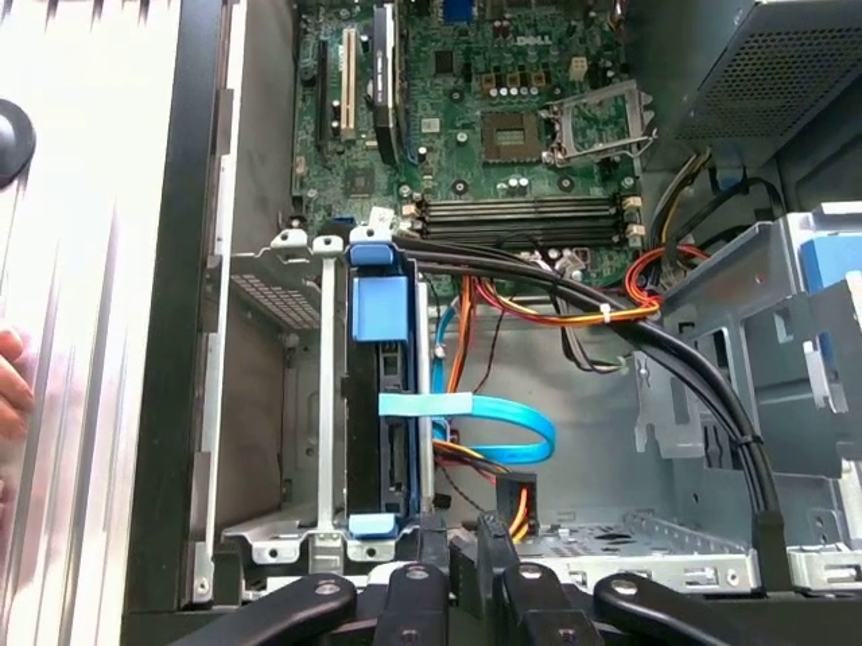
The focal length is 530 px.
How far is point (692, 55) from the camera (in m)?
0.301
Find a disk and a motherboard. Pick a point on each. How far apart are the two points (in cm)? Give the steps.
Disk: at (375, 419), depth ≈ 20.9 cm
Motherboard: at (525, 121), depth ≈ 38.6 cm
Difference in the image plane ≈ 20.7 cm
Depth difference = 38.6 − 20.9 = 17.7 cm
Distance = √(difference in the image plane² + depth difference²) = √(20.7² + 17.7²) = 27.2 cm
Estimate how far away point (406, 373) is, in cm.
21.7
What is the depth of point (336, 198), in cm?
37.9
